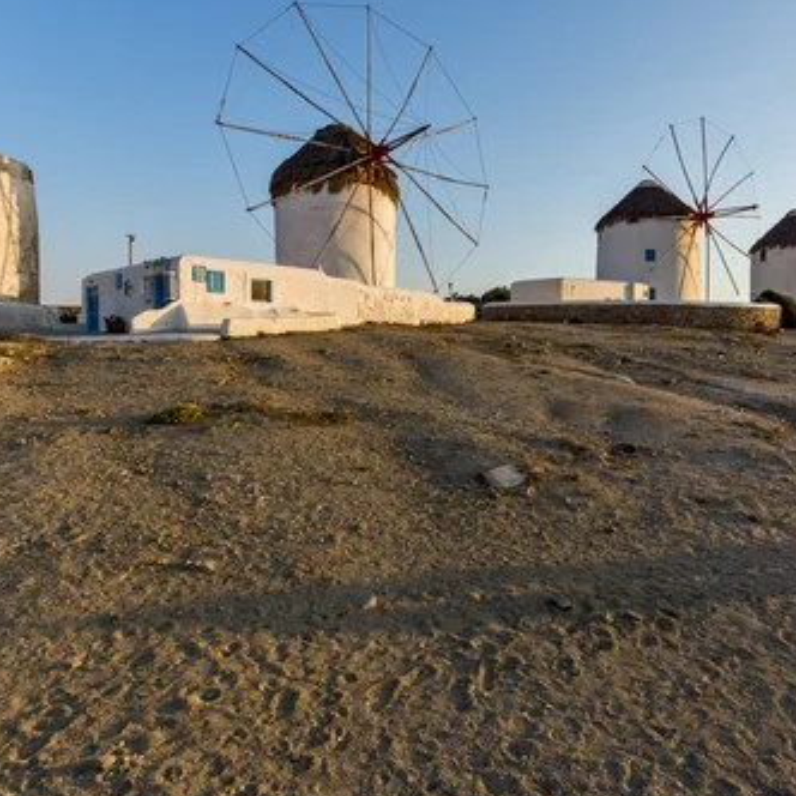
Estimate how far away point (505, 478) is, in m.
5.16
